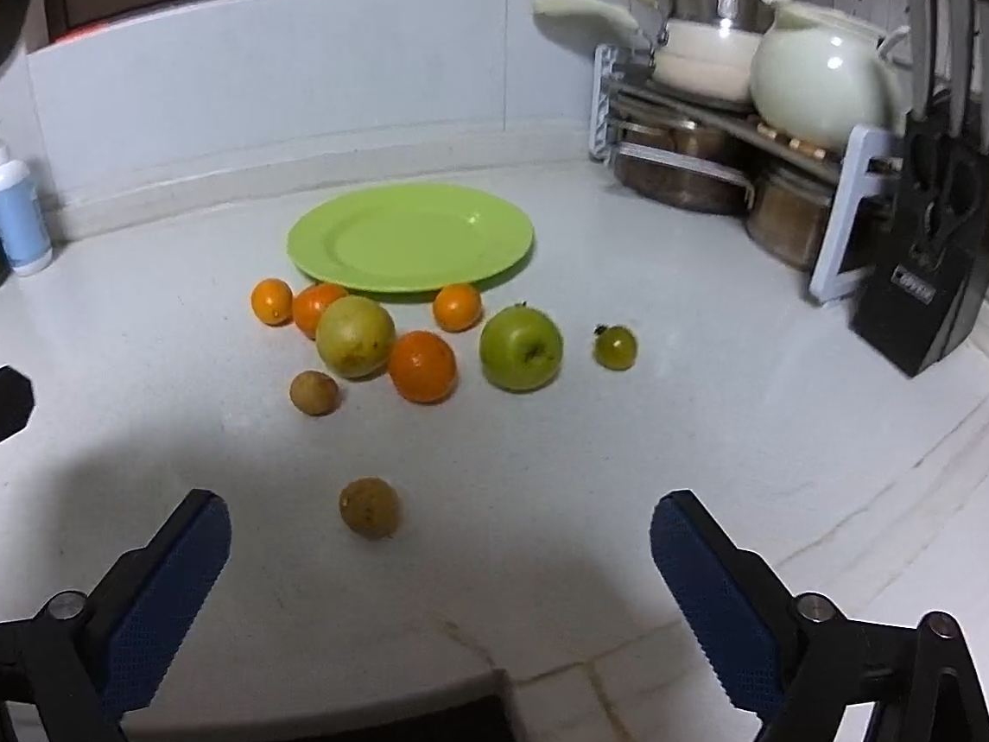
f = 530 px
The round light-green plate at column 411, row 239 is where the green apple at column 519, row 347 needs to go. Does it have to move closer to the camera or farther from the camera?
farther
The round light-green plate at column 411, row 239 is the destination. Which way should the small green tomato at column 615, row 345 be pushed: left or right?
left
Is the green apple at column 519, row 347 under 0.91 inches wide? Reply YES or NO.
NO
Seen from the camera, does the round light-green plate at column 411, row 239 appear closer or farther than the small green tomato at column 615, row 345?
farther
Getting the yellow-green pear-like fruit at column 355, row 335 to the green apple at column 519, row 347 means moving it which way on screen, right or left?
right
